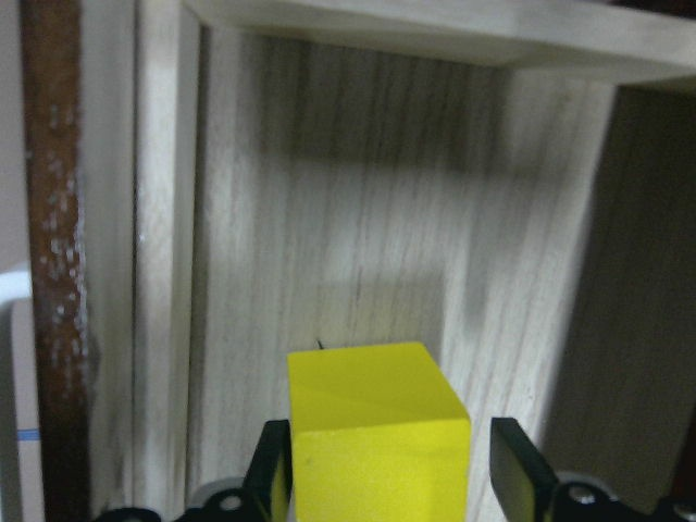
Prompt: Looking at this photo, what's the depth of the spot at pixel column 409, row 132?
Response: Roughly 17.8 centimetres.

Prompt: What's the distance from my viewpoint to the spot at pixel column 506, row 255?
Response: 20.1 centimetres.

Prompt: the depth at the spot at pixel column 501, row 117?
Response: Estimated at 18.3 centimetres.

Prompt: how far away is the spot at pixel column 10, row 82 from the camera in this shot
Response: The camera is 25.1 centimetres from the spot at pixel column 10, row 82.

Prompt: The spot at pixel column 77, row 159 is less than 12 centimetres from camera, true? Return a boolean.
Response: true

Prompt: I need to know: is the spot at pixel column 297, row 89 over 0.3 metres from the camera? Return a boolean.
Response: false

